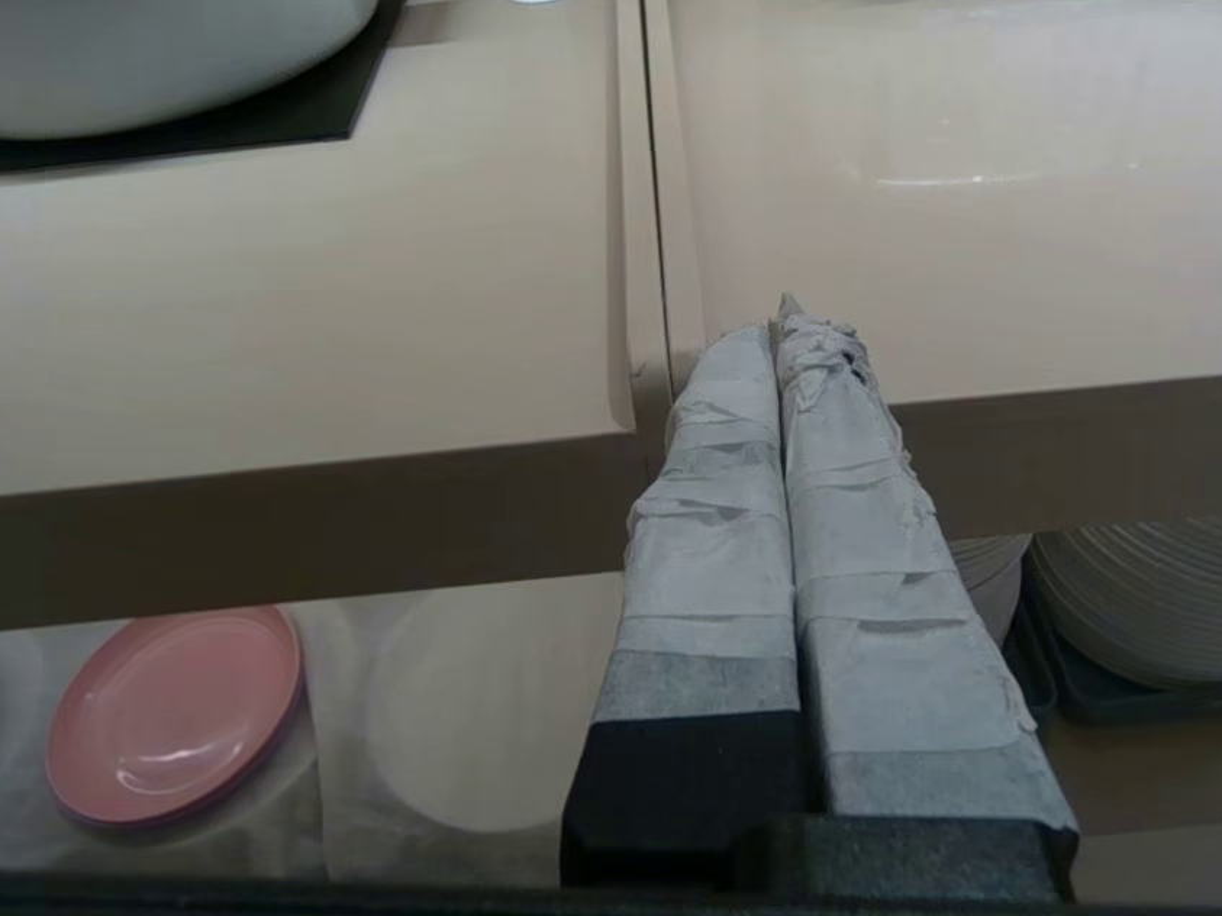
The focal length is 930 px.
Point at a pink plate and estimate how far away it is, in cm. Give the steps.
Position in the image: (176, 708)
Endpoints: (49, 730), (292, 706)
Apparent span = √((292 - 49)² + (730 - 706)²) = 244 px
Actual span ≈ 18.7 cm
Depth = focal length · actual span / apparent span = 930 · 18.7 / 244 = 71.3 cm
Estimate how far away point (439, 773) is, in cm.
66.8
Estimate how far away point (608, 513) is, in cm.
36.7
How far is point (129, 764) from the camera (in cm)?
68.0
